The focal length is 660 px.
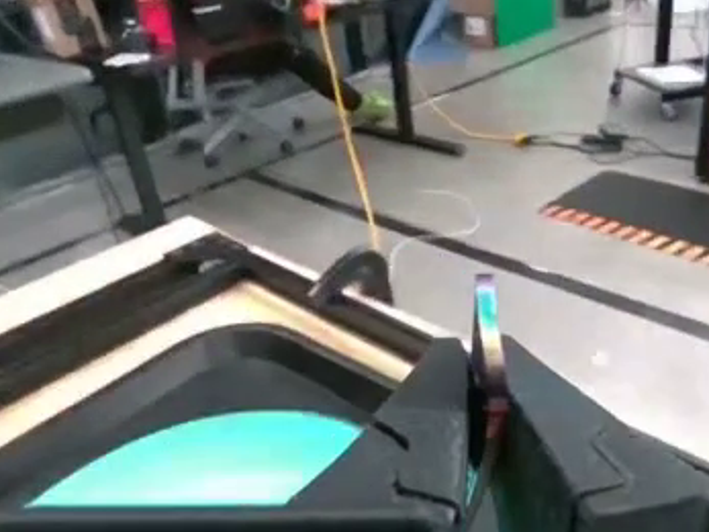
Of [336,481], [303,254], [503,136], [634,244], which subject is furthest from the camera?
[503,136]

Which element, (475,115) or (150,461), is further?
(475,115)

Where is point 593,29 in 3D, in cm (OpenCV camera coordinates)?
(184.7, -182.2, 490.4)

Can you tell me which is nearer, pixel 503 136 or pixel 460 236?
pixel 460 236

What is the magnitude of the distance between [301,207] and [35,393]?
7.664ft

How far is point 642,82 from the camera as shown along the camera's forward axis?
10.669ft

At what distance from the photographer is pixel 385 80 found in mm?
4002

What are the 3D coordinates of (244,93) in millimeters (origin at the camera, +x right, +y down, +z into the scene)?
(-586, -936, 3621)

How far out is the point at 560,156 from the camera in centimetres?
291.3

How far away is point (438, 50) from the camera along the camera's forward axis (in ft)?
15.58

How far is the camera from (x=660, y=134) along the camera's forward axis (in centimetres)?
298.5

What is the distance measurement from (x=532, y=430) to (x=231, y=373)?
17.52 inches

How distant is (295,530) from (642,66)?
4.20m

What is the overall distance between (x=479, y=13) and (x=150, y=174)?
3123 mm

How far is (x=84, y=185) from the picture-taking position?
129.70 inches

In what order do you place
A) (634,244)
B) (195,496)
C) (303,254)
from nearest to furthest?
1. (195,496)
2. (634,244)
3. (303,254)

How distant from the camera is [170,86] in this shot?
3.29 meters

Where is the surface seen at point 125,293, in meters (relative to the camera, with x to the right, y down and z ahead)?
(-0.200, 0.024, 0.605)

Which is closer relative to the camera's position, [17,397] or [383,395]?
[383,395]

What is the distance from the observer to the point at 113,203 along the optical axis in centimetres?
303.9

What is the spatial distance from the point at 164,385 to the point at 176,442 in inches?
3.91

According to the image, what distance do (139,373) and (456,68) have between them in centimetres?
422.0

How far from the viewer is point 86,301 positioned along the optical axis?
0.60 metres
